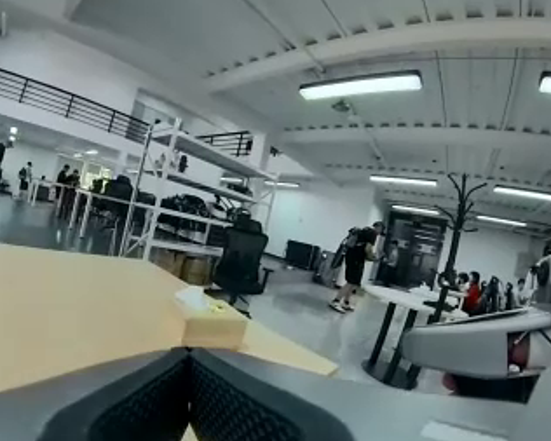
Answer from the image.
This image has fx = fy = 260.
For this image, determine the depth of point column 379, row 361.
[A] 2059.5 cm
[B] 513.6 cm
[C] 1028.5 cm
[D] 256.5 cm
D
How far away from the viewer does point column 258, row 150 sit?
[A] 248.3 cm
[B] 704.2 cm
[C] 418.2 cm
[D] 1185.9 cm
C
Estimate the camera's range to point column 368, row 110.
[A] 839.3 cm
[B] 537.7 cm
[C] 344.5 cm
C
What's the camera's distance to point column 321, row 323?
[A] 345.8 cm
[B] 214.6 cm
A
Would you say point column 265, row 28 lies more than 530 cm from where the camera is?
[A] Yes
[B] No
B
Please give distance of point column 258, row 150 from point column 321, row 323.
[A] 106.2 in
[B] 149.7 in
A
